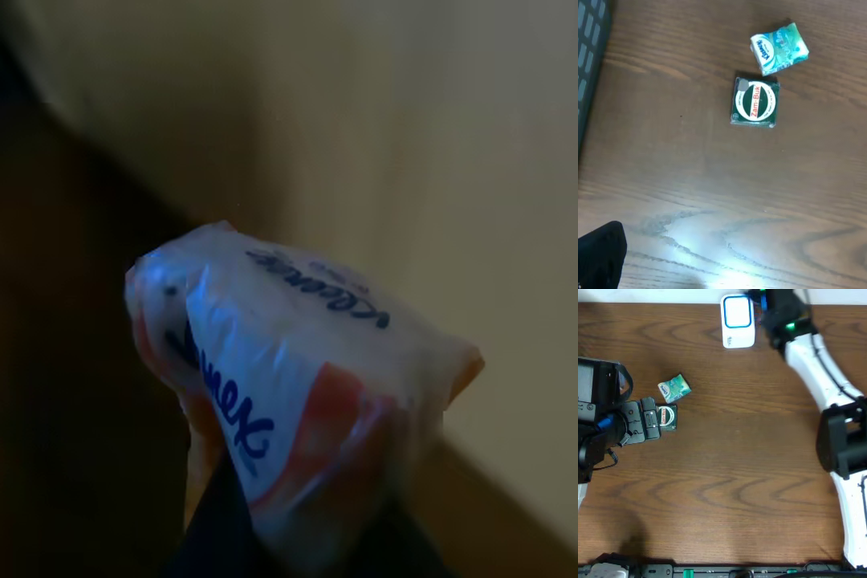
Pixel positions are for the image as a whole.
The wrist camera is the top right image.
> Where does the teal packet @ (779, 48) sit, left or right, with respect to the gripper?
right
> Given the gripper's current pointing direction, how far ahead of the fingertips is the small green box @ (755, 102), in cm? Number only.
28.1
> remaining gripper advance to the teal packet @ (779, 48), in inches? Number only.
12.2
